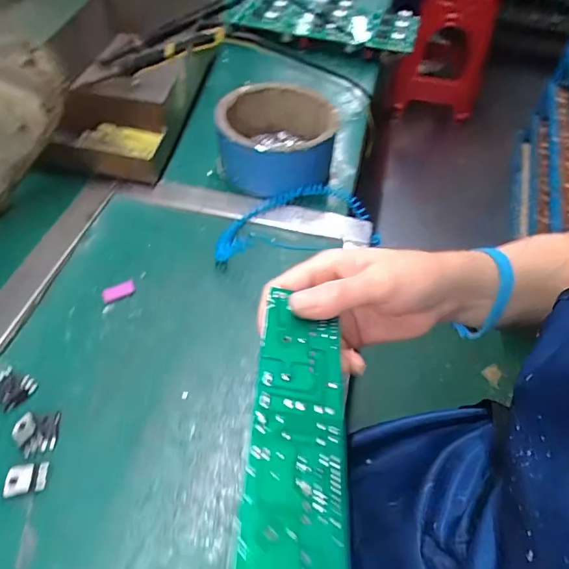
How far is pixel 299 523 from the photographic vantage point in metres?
0.171

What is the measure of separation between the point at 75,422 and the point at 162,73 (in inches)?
17.14

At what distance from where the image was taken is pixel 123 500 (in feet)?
0.886

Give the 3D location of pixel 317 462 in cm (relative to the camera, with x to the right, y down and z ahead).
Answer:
(1.5, 7.8, 18.9)

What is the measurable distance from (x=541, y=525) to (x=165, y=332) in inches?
10.77

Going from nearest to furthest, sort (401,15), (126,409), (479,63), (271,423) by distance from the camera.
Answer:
(271,423) → (126,409) → (401,15) → (479,63)

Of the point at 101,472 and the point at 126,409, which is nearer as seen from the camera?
the point at 101,472

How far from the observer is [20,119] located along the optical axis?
37.4cm

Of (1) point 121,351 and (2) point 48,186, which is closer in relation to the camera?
(1) point 121,351

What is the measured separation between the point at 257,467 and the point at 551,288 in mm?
302

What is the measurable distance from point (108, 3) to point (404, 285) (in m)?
0.622

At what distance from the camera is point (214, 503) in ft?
0.902

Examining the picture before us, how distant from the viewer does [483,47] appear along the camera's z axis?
2089 millimetres

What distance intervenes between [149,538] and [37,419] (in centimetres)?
11.2

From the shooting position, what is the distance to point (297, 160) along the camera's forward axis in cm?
41.6

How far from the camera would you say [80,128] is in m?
0.467

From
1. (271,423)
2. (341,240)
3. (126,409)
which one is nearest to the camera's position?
(271,423)

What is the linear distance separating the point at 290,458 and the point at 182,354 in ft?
0.562

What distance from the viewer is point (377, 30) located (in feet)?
2.080

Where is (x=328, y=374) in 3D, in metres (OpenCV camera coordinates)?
(0.023, 0.047, 0.225)

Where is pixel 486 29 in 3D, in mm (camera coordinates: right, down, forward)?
(949, -1196, 2016)

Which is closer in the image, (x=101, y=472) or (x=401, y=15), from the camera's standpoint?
(x=101, y=472)

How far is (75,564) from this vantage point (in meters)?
0.251
